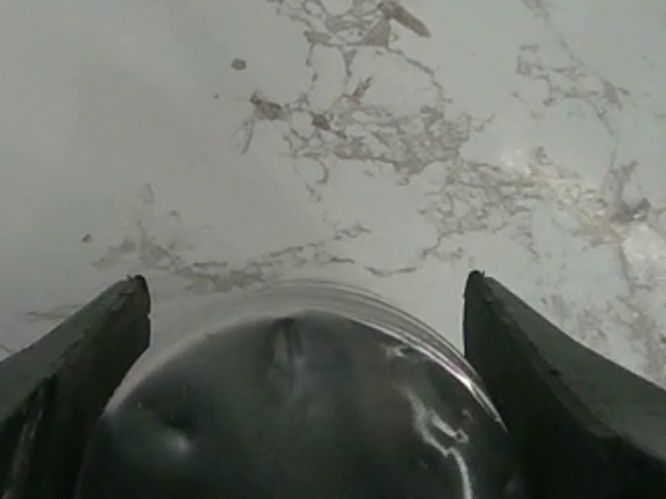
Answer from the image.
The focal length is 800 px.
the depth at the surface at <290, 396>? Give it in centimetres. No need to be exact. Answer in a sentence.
Seen from the camera, the surface at <290, 396> lies at a depth of 9 cm.
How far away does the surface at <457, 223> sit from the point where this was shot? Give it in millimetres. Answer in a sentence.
Relative to the camera, the surface at <457, 223> sits at a depth of 282 mm.
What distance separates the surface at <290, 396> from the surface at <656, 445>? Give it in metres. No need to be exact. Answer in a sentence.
Going straight from the surface at <290, 396> to the surface at <656, 445> covers 0.04 m.
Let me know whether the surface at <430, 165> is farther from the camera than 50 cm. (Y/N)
N.
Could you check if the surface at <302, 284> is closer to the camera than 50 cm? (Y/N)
Y.
